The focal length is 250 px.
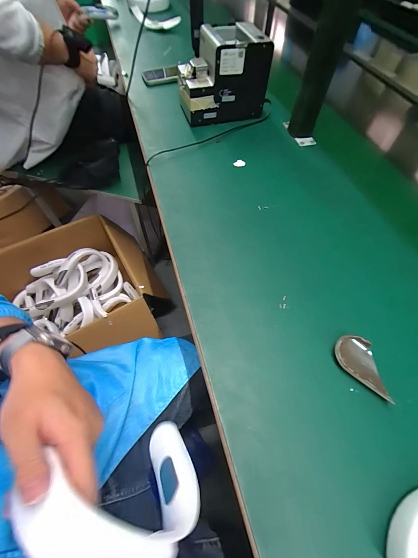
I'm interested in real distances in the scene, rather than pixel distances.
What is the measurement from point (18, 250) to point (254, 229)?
985 millimetres

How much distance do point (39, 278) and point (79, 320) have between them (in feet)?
0.85

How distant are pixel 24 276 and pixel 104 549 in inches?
43.28

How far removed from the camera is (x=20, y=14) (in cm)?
52.5

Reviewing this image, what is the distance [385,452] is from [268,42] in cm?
71.9

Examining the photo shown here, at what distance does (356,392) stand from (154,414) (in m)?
0.30

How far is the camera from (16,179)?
873 mm

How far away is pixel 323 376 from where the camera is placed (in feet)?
1.01

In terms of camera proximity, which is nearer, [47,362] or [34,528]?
[34,528]

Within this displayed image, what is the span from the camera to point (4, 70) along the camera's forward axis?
0.62 metres

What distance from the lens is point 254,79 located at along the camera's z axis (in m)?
0.55

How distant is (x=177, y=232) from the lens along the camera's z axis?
16.27 inches

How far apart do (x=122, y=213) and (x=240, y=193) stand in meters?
0.92

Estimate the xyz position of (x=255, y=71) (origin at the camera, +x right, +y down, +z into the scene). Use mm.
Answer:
(102, -454, 540)

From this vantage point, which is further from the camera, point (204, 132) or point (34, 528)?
point (204, 132)

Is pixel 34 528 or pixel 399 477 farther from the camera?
pixel 399 477

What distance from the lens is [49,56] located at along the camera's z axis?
0.67m

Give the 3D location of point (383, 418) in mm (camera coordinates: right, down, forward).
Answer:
(201, 161, 284)

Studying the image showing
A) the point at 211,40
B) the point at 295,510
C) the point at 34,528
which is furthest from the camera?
the point at 211,40

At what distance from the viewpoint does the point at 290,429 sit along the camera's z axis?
28.1 cm

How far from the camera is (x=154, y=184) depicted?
19.20 inches

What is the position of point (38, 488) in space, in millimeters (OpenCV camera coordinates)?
(-122, 150, 176)

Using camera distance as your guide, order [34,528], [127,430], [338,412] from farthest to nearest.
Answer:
[127,430]
[338,412]
[34,528]
